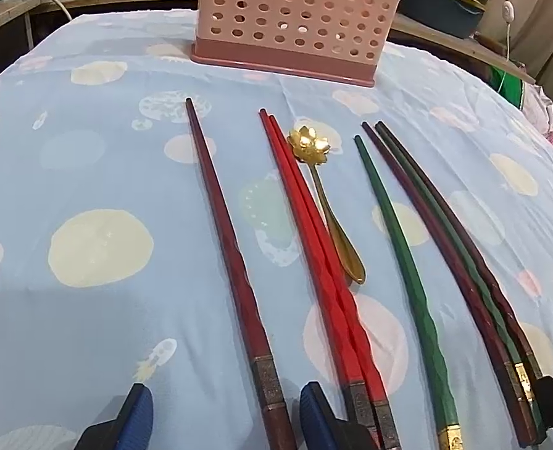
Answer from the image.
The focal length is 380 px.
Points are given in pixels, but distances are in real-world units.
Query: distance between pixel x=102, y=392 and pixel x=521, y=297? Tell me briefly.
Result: It's about 220 mm.
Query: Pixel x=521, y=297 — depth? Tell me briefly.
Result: 188 mm, roughly.
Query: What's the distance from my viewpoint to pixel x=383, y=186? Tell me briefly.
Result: The depth is 229 mm.
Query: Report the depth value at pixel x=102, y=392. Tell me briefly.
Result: Its depth is about 108 mm.
